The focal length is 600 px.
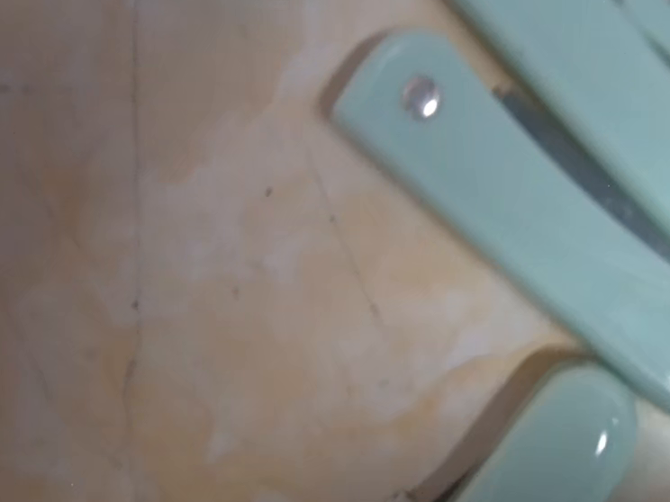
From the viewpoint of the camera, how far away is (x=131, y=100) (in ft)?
0.395

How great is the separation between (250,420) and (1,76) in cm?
6.8

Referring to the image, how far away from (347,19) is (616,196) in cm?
5.7

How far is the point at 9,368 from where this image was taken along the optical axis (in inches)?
4.89

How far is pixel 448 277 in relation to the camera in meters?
0.112

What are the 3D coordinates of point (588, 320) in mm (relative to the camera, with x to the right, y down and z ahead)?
(45, 11, 99)

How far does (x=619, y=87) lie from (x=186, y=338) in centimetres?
8.7

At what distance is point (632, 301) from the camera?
0.097 m

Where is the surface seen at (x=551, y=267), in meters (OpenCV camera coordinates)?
(0.038, 0.003, 0.100)

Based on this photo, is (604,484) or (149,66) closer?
(604,484)

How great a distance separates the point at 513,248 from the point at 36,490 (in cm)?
9.4

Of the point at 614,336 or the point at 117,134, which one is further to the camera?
the point at 117,134

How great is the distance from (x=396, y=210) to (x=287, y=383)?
1.41 inches

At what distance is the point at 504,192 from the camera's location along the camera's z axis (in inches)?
4.02

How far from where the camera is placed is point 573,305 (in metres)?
0.100

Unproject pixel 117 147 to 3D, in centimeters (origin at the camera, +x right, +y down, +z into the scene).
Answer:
(-3.5, -1.6, 12.1)

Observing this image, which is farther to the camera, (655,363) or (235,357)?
(235,357)

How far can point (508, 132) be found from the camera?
4.02 inches

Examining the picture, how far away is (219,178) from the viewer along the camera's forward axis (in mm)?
118

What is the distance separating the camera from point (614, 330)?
0.098 meters

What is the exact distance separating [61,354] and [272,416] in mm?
37
